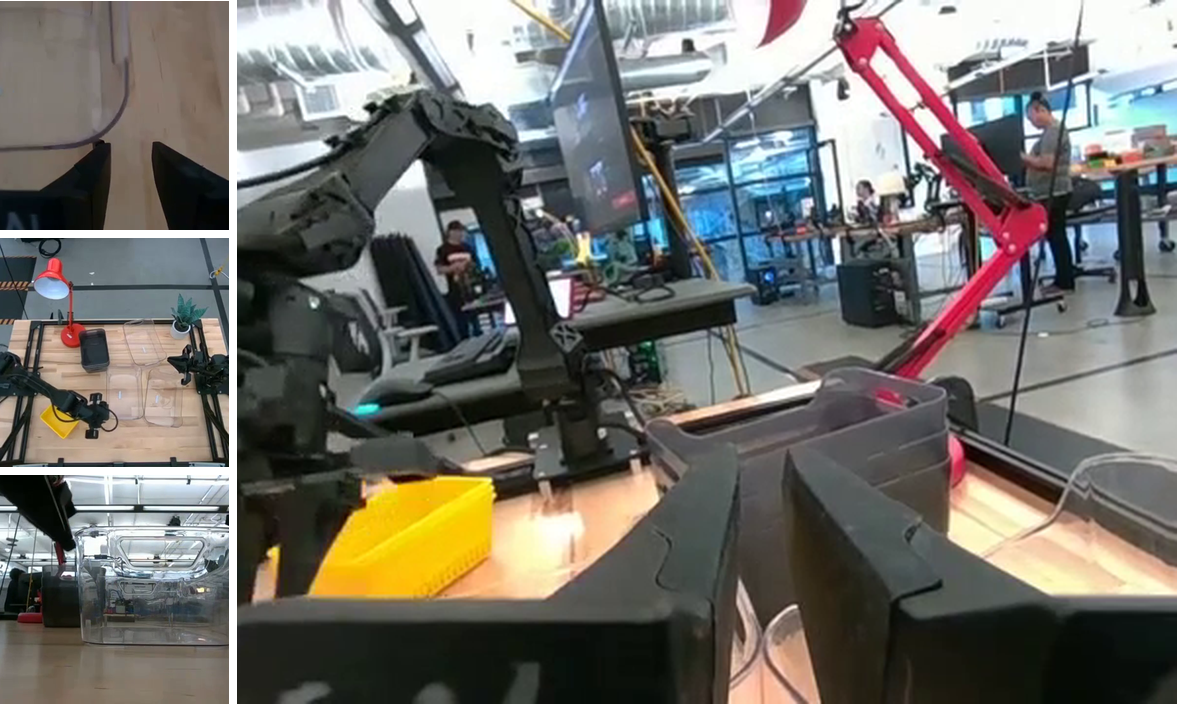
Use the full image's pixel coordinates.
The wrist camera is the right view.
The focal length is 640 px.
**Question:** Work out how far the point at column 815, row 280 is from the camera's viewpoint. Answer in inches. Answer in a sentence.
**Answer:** From the lens, the point at column 815, row 280 is about 205.3 in away.

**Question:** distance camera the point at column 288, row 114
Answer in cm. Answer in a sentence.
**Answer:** The distance from the camera to the point at column 288, row 114 is 439.8 cm.

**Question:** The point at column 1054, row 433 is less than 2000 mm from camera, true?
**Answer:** No

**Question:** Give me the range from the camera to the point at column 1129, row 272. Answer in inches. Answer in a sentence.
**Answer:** The distance between the lens and the point at column 1129, row 272 is 152.0 in.

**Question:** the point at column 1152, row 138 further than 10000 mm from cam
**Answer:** No

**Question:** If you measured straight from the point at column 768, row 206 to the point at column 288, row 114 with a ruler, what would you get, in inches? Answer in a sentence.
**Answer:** Taking depth into account, the point at column 768, row 206 and the point at column 288, row 114 are 139.8 in apart.

